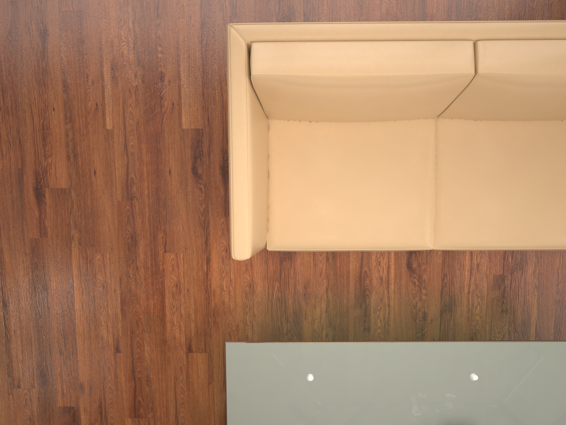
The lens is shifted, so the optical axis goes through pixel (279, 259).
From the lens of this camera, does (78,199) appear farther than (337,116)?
Yes

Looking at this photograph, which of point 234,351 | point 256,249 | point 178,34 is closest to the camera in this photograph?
point 256,249

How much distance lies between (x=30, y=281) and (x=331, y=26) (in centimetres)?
204

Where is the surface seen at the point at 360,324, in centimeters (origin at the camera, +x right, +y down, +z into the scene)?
(44, 35, 268)

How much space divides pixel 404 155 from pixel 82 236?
1.72 m

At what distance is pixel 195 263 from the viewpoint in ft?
8.69

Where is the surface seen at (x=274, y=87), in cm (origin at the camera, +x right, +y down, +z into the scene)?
(-2, -63, 179)

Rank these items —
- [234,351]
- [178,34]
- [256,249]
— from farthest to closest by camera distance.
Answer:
1. [178,34]
2. [234,351]
3. [256,249]

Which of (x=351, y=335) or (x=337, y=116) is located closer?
(x=337, y=116)

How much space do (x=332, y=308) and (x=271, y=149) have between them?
96 centimetres

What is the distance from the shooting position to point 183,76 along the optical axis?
99.9 inches

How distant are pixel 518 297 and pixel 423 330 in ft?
1.78

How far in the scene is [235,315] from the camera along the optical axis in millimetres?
2677

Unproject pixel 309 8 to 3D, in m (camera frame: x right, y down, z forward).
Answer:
(0.15, -1.28, 2.50)

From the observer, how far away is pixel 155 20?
2.51m

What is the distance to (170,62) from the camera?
8.30 ft

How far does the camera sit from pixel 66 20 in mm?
2508

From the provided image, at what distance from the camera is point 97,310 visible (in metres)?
2.68

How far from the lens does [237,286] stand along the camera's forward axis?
105 inches

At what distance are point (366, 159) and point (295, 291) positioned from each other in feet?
2.76

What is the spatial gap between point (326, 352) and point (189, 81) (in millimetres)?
1547

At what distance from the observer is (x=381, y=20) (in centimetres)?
250

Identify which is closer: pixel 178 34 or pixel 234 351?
pixel 234 351
